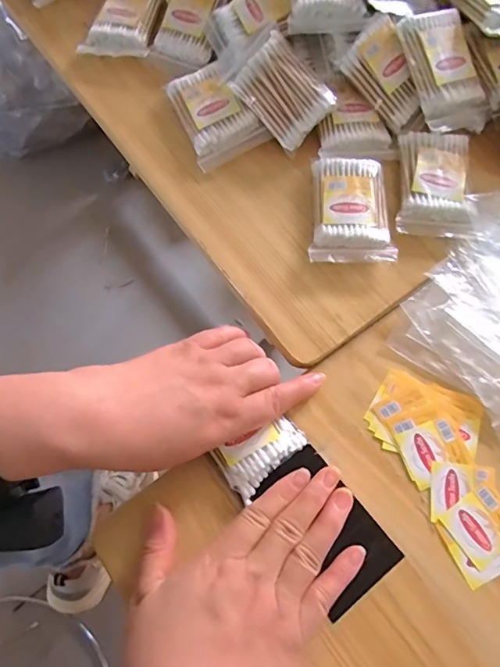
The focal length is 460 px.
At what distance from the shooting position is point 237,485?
30.3cm

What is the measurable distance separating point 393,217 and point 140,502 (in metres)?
0.277

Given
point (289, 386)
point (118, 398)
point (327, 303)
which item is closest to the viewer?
point (118, 398)

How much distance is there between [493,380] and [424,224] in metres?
0.127

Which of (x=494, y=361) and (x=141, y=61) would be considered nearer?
(x=494, y=361)

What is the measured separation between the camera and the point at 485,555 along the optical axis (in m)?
0.298

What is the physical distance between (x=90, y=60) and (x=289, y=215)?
0.243 m

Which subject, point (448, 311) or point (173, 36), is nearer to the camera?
point (448, 311)

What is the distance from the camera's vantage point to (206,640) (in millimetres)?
247

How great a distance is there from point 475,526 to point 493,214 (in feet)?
0.751

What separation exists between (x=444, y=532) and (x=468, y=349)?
127mm

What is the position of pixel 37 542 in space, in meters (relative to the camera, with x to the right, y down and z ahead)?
(-0.124, 0.121, 0.270)

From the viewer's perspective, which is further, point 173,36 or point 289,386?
point 173,36

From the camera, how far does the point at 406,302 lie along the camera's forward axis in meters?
0.347

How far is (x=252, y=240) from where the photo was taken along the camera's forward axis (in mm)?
371

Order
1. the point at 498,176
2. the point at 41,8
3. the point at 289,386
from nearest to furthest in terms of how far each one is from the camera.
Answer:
the point at 289,386 → the point at 498,176 → the point at 41,8

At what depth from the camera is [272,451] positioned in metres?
0.305

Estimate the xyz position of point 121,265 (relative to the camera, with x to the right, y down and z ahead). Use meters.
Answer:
(-0.263, -0.138, 0.951)

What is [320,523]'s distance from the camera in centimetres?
29.3

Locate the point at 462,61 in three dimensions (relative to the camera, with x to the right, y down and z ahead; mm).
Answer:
(167, -214, 366)

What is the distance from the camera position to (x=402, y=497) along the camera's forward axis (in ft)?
1.014

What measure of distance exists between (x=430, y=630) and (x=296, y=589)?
91mm

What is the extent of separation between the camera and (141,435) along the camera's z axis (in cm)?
26.2
